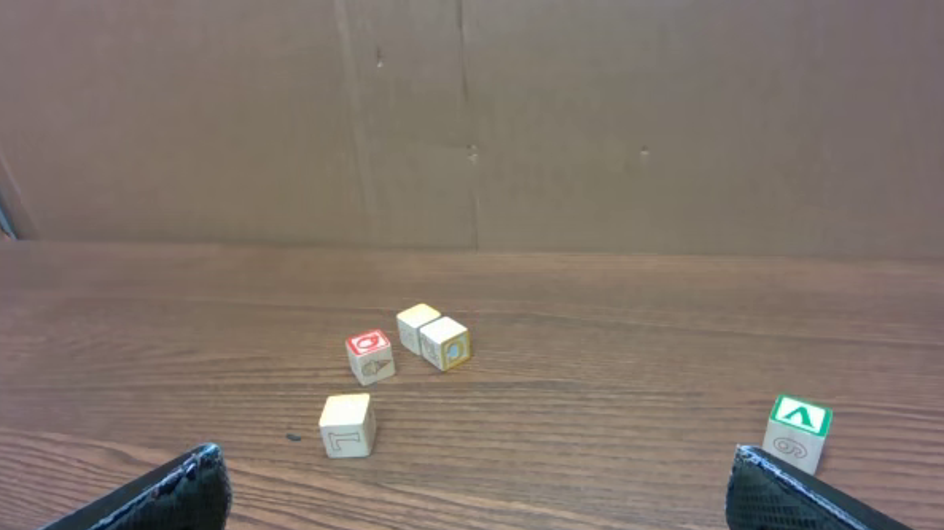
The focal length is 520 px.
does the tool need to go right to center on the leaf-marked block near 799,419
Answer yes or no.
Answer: Yes.
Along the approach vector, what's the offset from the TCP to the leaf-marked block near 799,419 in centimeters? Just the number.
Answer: 17.5
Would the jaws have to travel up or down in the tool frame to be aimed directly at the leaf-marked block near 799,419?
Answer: down
